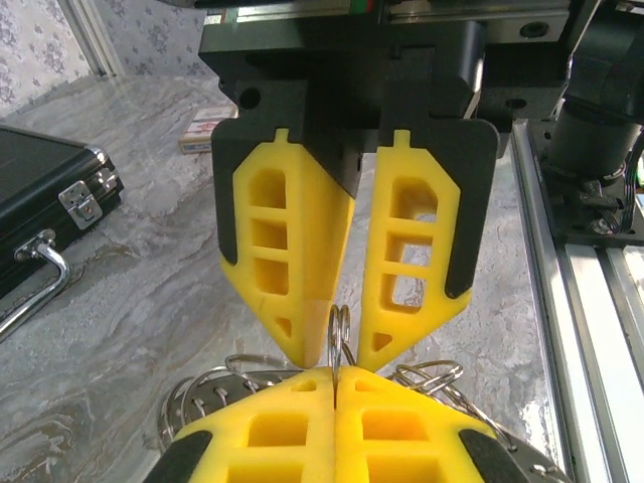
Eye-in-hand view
The forward distance from the fingertips along the gripper's pointing direction to the black case at (x=61, y=185) is 25.7 centimeters.
To center on the black case at (x=61, y=185), the arm must translate left.
With respect to the gripper tips, the lateral displacement of the metal handle at (x=38, y=247) is 24.3 centimeters to the left.
Only counting the approach direction, the metal handle at (x=38, y=247) is forward of the fingertip plane by 22.0 centimeters.
